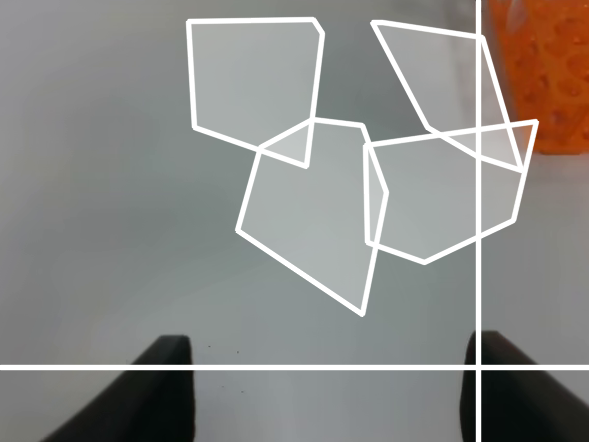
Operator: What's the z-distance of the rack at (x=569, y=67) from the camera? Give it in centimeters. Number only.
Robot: 35
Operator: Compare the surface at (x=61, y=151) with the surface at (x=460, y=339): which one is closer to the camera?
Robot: surface at (x=460, y=339)
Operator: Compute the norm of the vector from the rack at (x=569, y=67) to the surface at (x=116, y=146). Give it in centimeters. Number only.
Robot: 32
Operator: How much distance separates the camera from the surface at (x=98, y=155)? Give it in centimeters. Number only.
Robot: 37
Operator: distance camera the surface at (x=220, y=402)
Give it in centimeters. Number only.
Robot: 29
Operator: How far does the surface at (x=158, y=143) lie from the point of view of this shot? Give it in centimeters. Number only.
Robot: 37
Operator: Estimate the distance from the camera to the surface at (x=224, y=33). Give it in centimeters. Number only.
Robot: 42
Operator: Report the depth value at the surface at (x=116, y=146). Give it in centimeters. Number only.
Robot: 37
